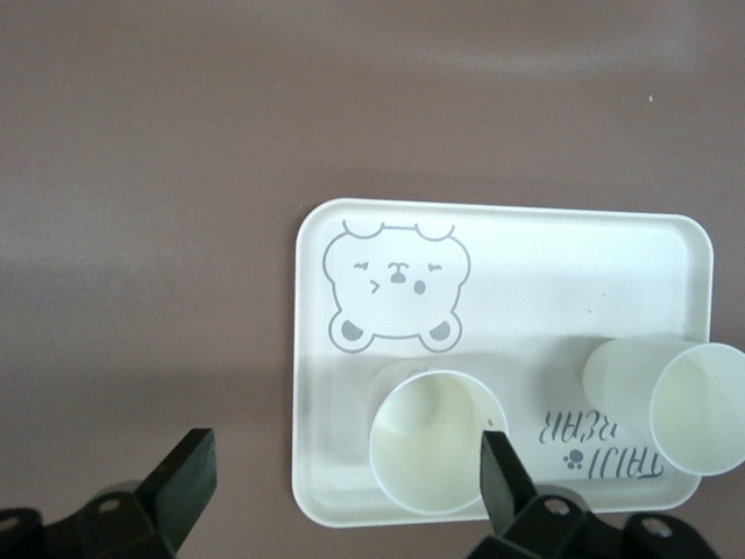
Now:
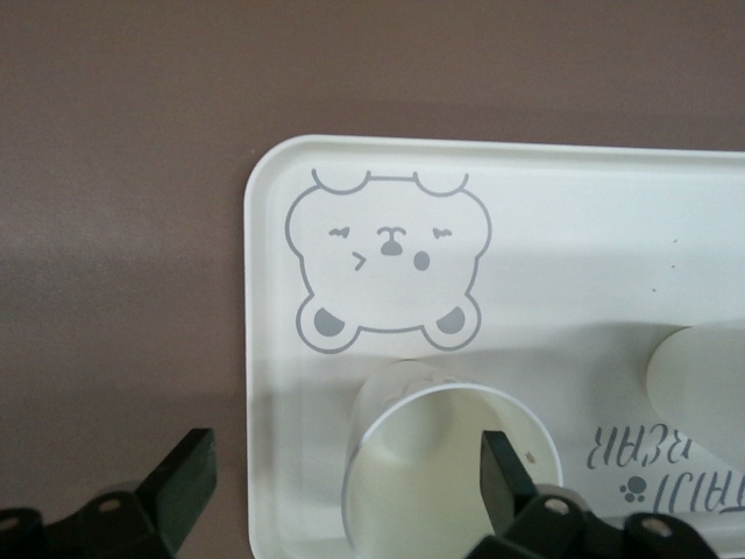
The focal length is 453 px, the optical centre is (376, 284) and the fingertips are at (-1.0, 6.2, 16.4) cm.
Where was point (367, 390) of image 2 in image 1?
[378, 381]
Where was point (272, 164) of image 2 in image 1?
[316, 218]
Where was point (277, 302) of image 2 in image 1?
[316, 314]
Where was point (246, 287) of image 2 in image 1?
[295, 303]
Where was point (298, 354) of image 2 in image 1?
[329, 353]
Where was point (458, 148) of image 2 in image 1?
[448, 208]
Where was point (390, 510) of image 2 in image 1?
[394, 463]
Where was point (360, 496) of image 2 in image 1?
[372, 458]
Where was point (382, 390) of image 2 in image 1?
[390, 378]
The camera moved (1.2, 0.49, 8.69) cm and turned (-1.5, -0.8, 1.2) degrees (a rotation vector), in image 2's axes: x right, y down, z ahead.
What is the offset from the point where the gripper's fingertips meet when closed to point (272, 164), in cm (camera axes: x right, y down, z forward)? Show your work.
Match in image 1: (316, 218)
Lens distortion: small
Without the rotation = (316, 218) rotated by (1.5, 0.8, -1.2) degrees = (321, 207)
Shift in x = 321 - 272 = 49 px
Pixels from centre = 321 - 376 = -55 px
Depth = (focal length · move right - pixels from centre · move ahead) / shift = (453 · 1.2 - (-55) · 8.69) / 49 = (543.6 - (-477.95)) / 49 = 1021.55 / 49 = 20.8 cm
Right of the camera = (x - centre x) · depth / focal length = (272 - 376) · 20.8 / 453 = -4.8 cm
Down from the camera = (y - centre y) · depth / focal length = (164 - 284) · 20.8 / 453 = -5.5 cm
From the fingertips = (right, down, depth) - fingertips = (-4.8, -5.5, 20.8) - (-1.0, 6.2, 16.4) = (-3.8, -11.7, 4.4) cm
If I closed now, would that point be between the fingertips? no
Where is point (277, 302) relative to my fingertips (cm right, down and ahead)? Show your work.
Match in image 1: (316, 314)
Lens distortion: small
Without the rotation = (316, 314) rotated by (1.5, 0.8, -1.2) degrees = (323, 303)
Shift in x = 323 - 277 = 46 px
Pixels from centre = 323 - 376 = -53 px
Depth = (focal length · move right - pixels from centre · move ahead) / shift = (453 · 1.2 - (-53) · 8.69) / 46 = (543.6 - (-460.57)) / 46 = 1004.17 / 46 = 21.8 cm
Right of the camera = (x - centre x) · depth / focal length = (277 - 376) · 21.8 / 453 = -4.8 cm
Down from the camera = (y - centre y) · depth / focal length = (302 - 284) · 21.8 / 453 = 0.9 cm
From the fingertips = (right, down, depth) - fingertips = (-4.8, 0.9, 21.8) - (-1.0, 6.2, 16.4) = (-3.8, -5.3, 5.4) cm
If I closed now, would that point be between the fingertips? no
